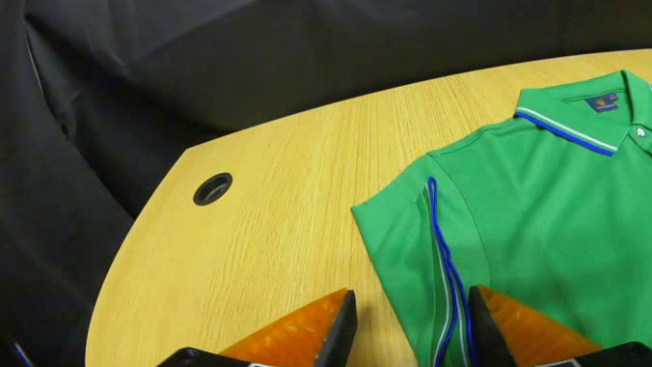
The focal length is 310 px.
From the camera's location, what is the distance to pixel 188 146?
1.634 ft

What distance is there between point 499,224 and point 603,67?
31.3 centimetres

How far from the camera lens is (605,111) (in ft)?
0.594

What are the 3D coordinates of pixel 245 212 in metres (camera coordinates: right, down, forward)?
(-0.072, 0.029, 0.265)

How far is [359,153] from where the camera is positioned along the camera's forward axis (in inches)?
10.81

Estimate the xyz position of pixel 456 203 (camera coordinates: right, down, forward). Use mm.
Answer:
(82, 15, 181)

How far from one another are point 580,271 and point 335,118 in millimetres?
306

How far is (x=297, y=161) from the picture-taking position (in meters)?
0.305

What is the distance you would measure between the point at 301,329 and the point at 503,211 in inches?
5.39

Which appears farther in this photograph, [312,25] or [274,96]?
[274,96]

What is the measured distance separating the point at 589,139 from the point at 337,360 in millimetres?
230

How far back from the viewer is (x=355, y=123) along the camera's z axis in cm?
32.8

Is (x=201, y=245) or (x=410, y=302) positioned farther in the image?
(x=201, y=245)

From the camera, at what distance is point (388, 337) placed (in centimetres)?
13.7

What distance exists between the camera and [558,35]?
27.7cm

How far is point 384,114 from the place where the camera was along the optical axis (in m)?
0.320

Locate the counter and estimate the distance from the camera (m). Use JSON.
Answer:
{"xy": [262, 242], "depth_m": 0.223}
